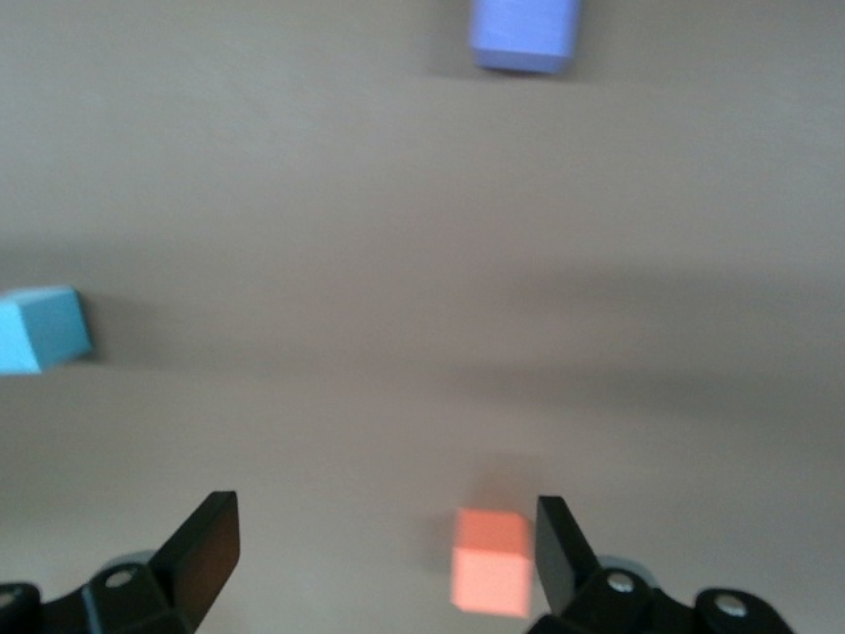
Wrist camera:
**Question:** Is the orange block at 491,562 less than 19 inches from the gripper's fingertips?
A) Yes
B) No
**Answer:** A)

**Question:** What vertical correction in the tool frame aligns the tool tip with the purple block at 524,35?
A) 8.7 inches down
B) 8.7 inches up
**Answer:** B)

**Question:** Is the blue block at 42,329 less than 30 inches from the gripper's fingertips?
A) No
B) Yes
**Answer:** B)

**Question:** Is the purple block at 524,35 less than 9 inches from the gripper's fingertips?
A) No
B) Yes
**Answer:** A)

